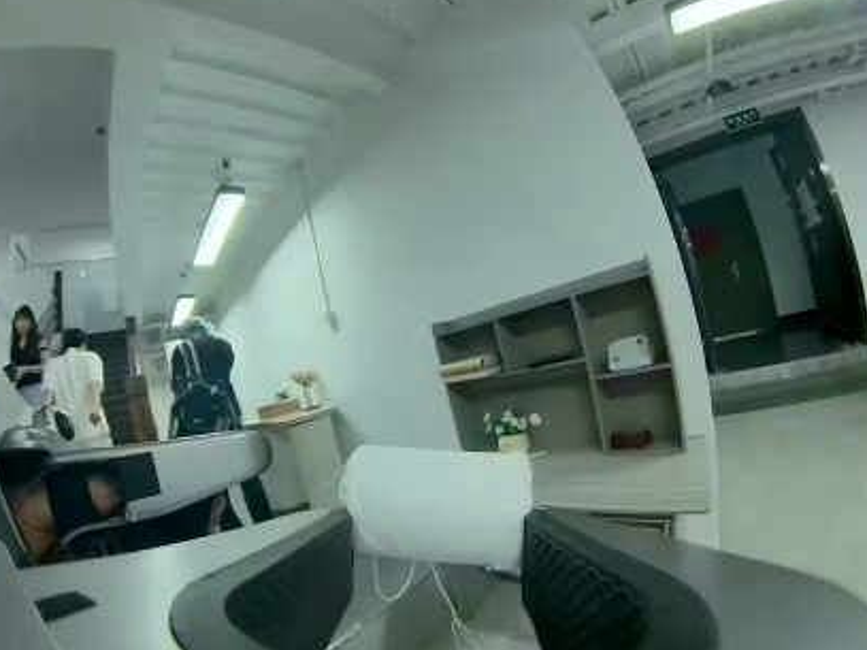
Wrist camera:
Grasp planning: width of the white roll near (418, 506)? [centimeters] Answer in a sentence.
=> For the white roll near (418, 506), the width is 3.4 cm.
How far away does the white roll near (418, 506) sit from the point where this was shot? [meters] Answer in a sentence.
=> From the viewpoint of this photo, the white roll near (418, 506) is 0.087 m away.
